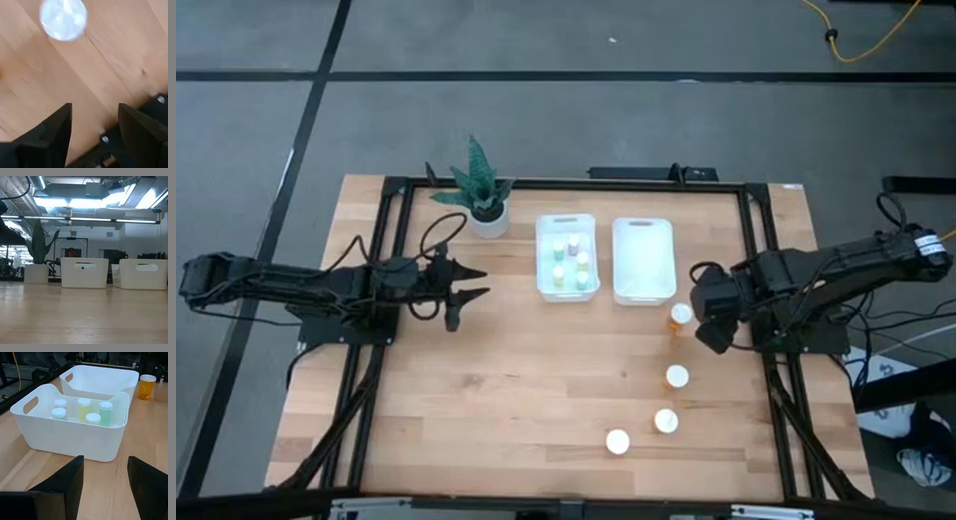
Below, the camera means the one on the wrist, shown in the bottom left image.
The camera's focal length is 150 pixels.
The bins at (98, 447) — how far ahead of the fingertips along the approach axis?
127 mm
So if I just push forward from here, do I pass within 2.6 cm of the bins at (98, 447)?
No
